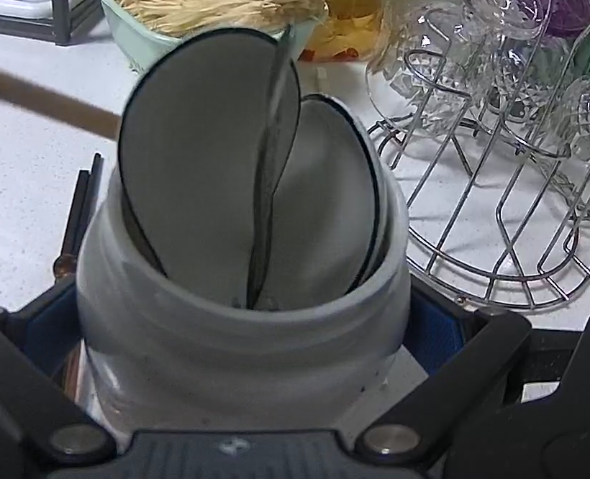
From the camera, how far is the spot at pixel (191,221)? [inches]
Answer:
4.1
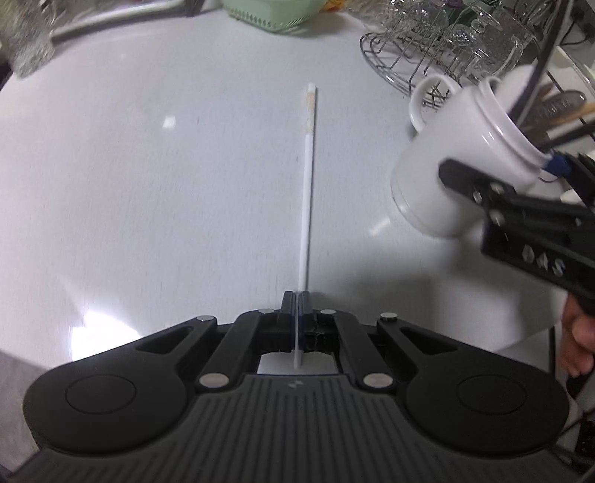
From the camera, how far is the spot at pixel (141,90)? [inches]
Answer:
8.1
